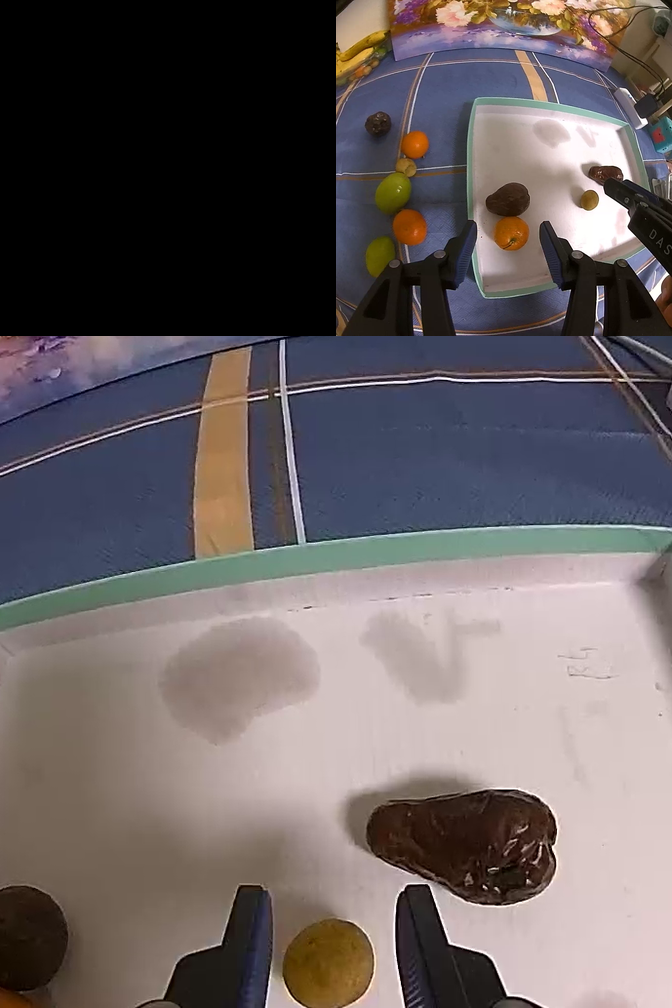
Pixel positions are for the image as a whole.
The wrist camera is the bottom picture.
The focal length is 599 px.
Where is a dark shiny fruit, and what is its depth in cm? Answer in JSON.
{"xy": [466, 843], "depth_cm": 15.6}
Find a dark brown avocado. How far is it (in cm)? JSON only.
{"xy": [13, 936], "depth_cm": 16.1}
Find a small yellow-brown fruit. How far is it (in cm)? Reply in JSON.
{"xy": [327, 963], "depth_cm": 15.3}
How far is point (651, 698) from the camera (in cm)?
19.2
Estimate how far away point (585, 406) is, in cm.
25.7
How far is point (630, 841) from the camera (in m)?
0.174
